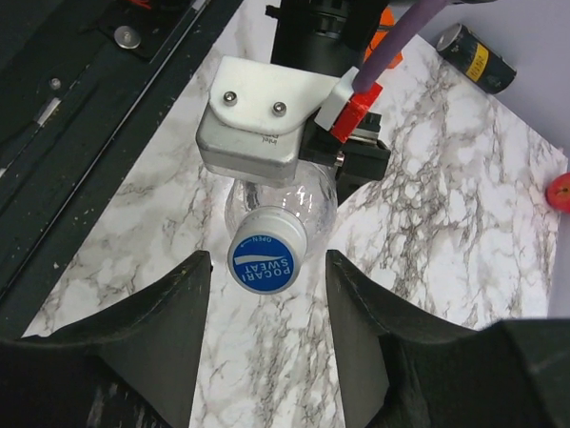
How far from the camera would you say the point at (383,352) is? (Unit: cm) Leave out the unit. 6.0
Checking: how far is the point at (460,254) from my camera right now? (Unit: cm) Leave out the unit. 60.0
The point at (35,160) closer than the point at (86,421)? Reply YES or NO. NO
